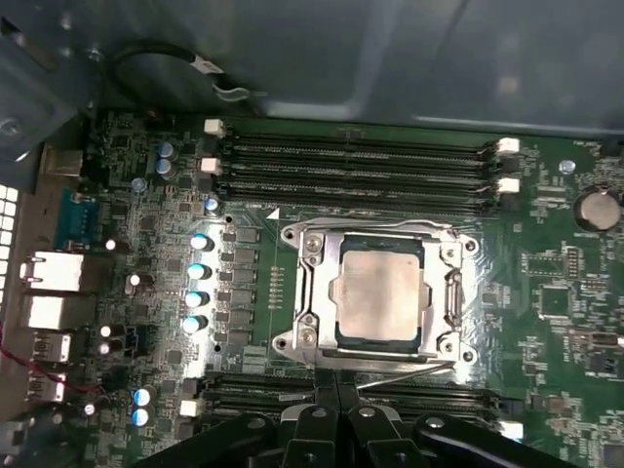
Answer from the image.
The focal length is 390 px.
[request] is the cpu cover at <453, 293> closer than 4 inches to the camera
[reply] nope
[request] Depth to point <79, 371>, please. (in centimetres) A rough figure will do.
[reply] Approximately 19 centimetres.
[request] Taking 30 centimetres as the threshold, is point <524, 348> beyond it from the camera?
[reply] nope
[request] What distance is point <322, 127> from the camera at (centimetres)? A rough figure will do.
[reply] About 21 centimetres.
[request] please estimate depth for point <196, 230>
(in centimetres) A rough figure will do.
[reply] 20 centimetres or so.
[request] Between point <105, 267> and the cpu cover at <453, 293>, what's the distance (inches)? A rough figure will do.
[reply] The distance is about 7 inches.
